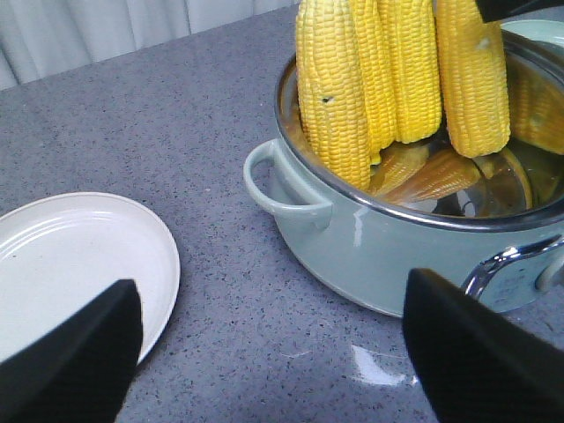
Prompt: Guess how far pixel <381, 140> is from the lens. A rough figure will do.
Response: I'd say 37 centimeters.

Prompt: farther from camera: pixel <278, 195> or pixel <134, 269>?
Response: It would be pixel <134, 269>.

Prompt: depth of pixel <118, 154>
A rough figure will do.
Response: About 49 centimeters from the camera.

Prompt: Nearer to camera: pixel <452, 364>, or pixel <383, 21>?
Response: Pixel <452, 364> is closer.

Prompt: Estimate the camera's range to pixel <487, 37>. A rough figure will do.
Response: The camera is 34 centimeters from pixel <487, 37>.

